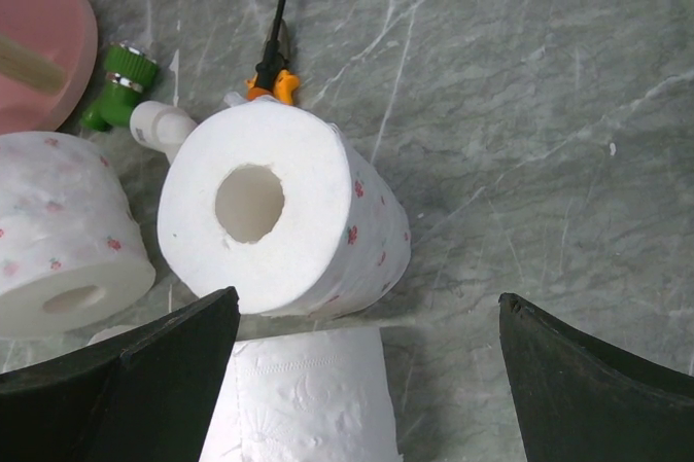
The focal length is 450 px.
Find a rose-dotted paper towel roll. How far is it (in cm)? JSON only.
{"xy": [57, 270], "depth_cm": 28.0}
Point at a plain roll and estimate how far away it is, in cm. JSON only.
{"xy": [299, 439], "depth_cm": 20.7}
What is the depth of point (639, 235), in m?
0.270
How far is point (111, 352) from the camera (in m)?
0.091
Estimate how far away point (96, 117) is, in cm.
39.1
